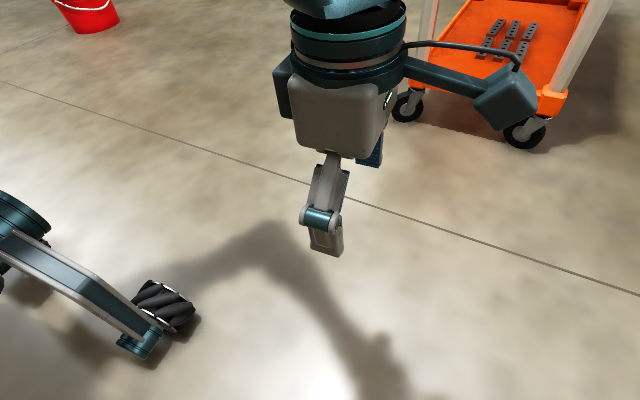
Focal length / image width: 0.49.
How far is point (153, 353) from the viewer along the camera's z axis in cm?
62.1

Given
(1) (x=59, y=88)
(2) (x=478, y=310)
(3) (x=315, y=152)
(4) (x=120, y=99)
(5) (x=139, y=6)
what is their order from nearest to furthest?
(2) (x=478, y=310), (3) (x=315, y=152), (4) (x=120, y=99), (1) (x=59, y=88), (5) (x=139, y=6)

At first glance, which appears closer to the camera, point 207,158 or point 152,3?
point 207,158

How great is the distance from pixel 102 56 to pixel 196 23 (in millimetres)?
496

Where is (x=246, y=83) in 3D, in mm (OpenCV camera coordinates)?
(-288, -456, 1274)

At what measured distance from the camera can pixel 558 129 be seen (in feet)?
3.104

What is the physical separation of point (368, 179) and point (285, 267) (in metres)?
0.331

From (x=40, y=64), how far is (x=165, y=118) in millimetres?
955

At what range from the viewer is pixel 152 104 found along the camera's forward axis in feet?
4.028

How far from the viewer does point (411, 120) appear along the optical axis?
1018 mm

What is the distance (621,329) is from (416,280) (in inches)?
14.06

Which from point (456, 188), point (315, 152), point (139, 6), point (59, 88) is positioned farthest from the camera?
point (139, 6)

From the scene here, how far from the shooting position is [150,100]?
1.248m

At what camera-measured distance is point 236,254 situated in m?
0.753

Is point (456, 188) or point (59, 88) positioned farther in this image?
point (59, 88)

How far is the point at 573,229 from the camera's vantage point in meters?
0.723

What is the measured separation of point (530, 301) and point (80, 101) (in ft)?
5.306

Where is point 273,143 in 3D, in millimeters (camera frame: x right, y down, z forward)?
(-145, -176, 1013)

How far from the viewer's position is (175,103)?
1.219 meters

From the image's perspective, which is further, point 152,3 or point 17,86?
point 152,3

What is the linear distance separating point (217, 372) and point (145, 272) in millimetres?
300

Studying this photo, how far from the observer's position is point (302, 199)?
84.9 centimetres

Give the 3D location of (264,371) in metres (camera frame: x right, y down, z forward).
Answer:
(-0.100, 0.308, 0.584)
